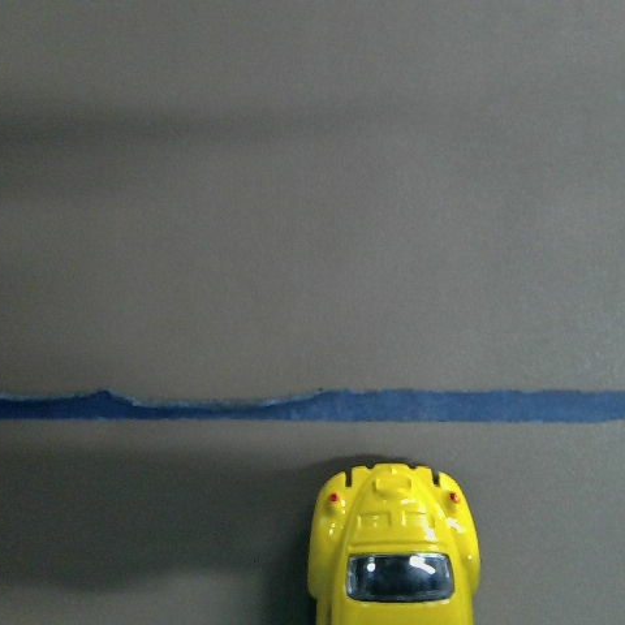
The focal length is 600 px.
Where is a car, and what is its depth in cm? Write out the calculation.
Location: (395, 547)
Edge pixels: (310, 543), (477, 543)
Apparent size = 477 - 310 = 167 px
Actual size: about 4.4 cm
Depth = focal length * actual size / apparent size = 600 * 4.4 / 167 = 15.8 cm
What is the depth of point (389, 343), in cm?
17.9
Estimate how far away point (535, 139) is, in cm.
17.8
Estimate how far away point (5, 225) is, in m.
0.175
